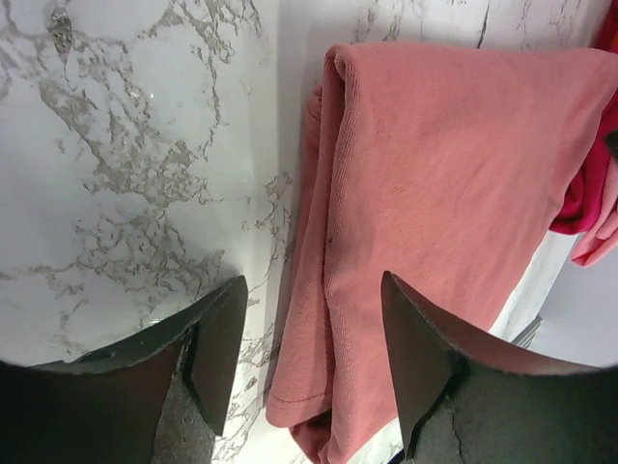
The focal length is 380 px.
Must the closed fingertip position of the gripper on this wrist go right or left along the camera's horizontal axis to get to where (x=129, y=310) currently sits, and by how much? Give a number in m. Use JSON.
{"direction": "left", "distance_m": 0.059}

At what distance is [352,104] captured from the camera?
11.3 cm

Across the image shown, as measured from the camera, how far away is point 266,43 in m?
0.115

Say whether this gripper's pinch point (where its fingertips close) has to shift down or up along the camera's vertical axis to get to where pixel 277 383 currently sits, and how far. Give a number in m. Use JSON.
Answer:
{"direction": "down", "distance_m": 0.054}

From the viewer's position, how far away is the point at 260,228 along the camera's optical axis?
14.7 centimetres

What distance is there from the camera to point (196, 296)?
0.460 ft

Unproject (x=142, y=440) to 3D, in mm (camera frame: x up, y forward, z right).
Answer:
(-35, 63, -29)

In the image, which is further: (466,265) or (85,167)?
(466,265)

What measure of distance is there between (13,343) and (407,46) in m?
0.152

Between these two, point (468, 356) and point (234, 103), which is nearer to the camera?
point (468, 356)

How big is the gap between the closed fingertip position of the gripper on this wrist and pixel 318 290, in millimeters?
9

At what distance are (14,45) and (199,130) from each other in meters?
0.045

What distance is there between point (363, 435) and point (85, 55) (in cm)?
20.5

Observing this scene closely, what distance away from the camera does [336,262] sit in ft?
0.475

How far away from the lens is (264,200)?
14.2 centimetres

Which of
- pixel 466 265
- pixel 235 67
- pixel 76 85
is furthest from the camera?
pixel 466 265

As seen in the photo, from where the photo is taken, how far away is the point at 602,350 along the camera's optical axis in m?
0.714

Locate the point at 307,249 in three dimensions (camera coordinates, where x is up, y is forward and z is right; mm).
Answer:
(-6, 147, -3)

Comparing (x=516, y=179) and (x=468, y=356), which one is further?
(x=516, y=179)

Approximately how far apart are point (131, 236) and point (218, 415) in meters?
0.057

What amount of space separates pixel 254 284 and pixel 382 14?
11.6 centimetres

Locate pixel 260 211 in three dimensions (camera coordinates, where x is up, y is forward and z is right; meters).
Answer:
(0.008, 0.143, -0.020)

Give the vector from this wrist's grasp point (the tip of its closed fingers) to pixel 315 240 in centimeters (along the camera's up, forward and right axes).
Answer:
(1.6, -0.6, 0.2)

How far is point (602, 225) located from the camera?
0.331 metres

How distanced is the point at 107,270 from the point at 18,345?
30 mm

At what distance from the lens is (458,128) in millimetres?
155

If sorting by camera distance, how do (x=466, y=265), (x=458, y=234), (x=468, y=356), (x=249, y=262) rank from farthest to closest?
1. (x=466, y=265)
2. (x=458, y=234)
3. (x=249, y=262)
4. (x=468, y=356)
